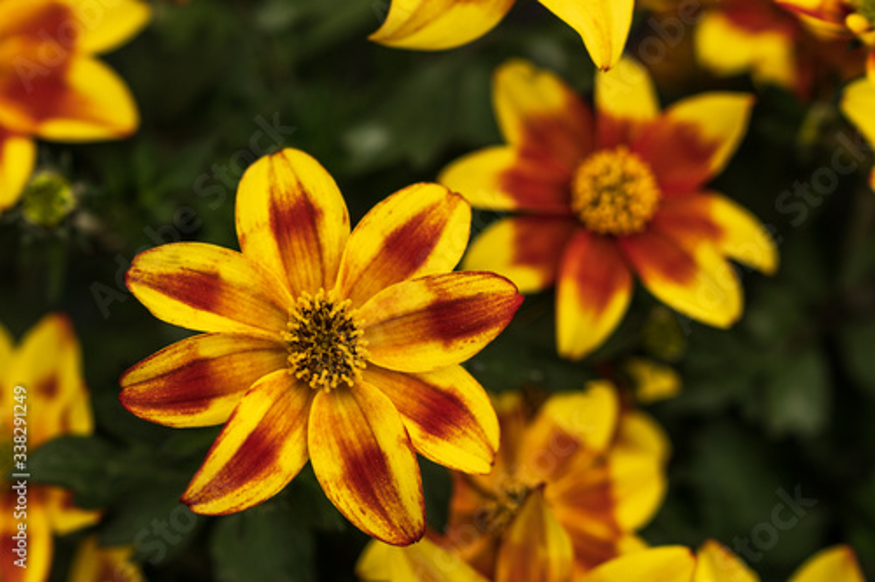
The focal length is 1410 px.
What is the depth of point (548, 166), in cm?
17.8
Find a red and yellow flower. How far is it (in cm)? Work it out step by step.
Location: (324, 345)
Opposite edges: (128, 285), (485, 394)
Apparent size = √((485 − 128)² + (394 − 285)²) = 373 px
True size ≈ 3.9 cm
Depth = focal length × true size ÷ apparent size = 1410 × 3.9 ÷ 373 = 14.7 cm
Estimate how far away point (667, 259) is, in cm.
17.6
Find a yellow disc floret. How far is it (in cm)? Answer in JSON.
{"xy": [324, 341], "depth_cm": 14.7}
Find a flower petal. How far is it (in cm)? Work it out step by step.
Location: (198, 378)
Opposite edges: (121, 402), (286, 352)
Apparent size = √((286 − 121)² + (402 − 352)²) = 172 px
True size ≈ 1.8 cm
Depth = focal length × true size ÷ apparent size = 1410 × 1.8 ÷ 172 = 14.8 cm
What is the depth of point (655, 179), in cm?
18.1
